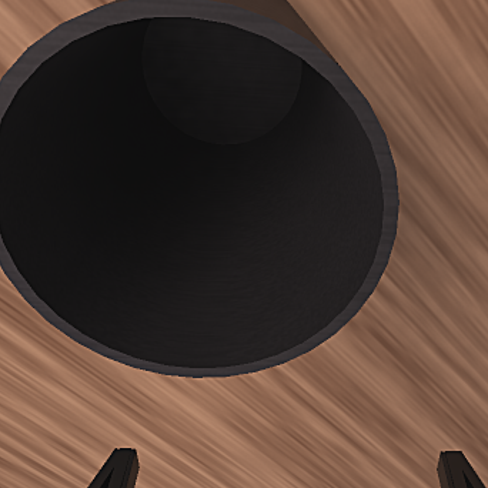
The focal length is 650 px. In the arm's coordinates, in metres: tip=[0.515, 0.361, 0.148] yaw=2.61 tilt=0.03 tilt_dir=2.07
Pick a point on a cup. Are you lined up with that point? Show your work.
Cup: pixel (187, 180)
Going straight down, the gripper lands at: (280, 172)
Gap right in the picture: about -0.030 m
Gap up in the picture: about 0.011 m
Picture right, in the arm's axes = (cos(yaw), sin(yaw)) = (cos(2.61), sin(2.61)) = (-0.862, 0.507)
Picture up, in the arm's axes = (-sin(yaw), cos(yaw)) = (-0.507, -0.862)
Move = gap right * picture right + gap up * picture up = -0.030 * (-0.862, 0.507) + 0.011 * (-0.507, -0.862) = (0.020, -0.025) m
Goal = tip + move = (0.515, 0.361) + (0.020, -0.025) = (0.535, 0.336) m
Length of the move = sqrt(0.020^2 + (-0.025)^2) = 0.032 m
Lined up (within 0.02 m)? 0.032 >= 0.02, so no
